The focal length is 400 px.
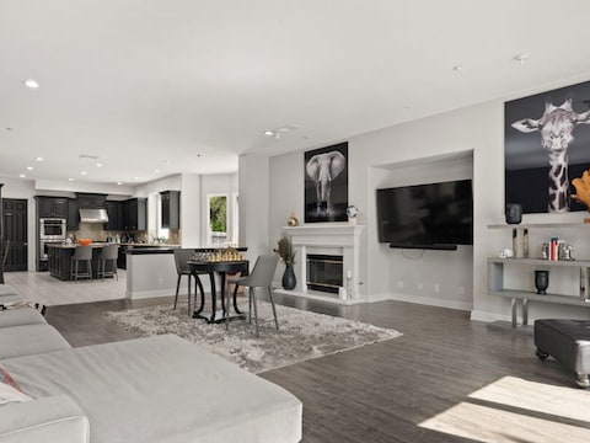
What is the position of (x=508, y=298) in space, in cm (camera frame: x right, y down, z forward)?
(268, 98, 527)

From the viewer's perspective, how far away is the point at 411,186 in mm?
6595

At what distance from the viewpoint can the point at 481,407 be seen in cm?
269

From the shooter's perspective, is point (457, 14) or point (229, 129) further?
point (229, 129)

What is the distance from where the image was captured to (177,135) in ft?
22.2

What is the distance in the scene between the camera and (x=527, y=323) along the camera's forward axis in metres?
5.13

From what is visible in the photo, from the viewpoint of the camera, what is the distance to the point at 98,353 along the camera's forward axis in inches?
76.0

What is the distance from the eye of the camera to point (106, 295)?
7321 mm

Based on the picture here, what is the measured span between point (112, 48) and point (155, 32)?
0.53 metres

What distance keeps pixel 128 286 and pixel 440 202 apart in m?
5.43

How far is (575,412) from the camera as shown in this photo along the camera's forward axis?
2.66 meters

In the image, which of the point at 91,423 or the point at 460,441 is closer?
the point at 91,423

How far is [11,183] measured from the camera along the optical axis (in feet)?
37.8

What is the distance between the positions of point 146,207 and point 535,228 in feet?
35.6

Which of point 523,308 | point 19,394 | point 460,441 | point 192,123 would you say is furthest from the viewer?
point 192,123

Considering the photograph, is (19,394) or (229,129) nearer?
(19,394)

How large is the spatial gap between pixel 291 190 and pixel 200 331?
435cm

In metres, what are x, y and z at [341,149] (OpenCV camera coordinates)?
(0.82, -1.31, 7.46)

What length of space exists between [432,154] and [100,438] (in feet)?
19.1

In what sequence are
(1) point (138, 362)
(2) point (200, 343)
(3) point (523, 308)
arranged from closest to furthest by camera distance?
(1) point (138, 362), (2) point (200, 343), (3) point (523, 308)

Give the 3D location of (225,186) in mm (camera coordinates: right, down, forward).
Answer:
(-1975, -979, 11214)

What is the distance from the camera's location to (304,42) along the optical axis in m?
3.62

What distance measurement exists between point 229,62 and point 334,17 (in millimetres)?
1217
